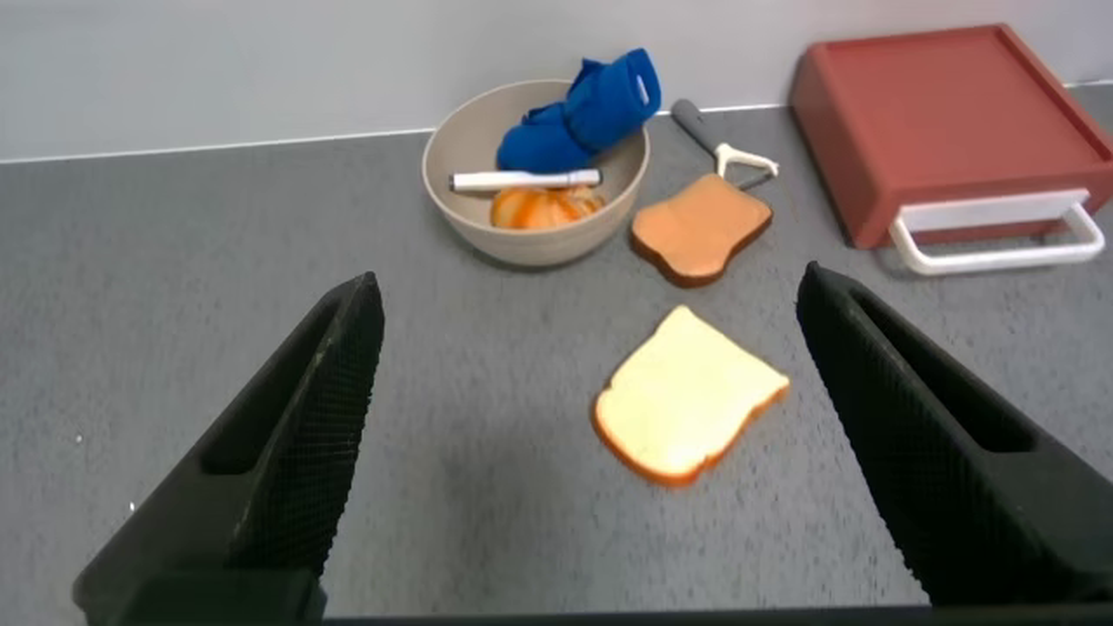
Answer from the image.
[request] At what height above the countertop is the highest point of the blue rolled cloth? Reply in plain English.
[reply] Its top is 5.4 inches up.
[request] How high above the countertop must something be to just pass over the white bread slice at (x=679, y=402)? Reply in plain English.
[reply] It reaches 0.8 inches.
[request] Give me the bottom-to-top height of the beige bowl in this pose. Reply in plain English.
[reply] It stands 3.6 inches high.
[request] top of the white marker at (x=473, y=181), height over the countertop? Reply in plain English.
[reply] It reaches 2.5 inches.
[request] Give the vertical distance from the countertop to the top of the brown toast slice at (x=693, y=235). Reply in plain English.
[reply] Its top is 1.0 inches up.
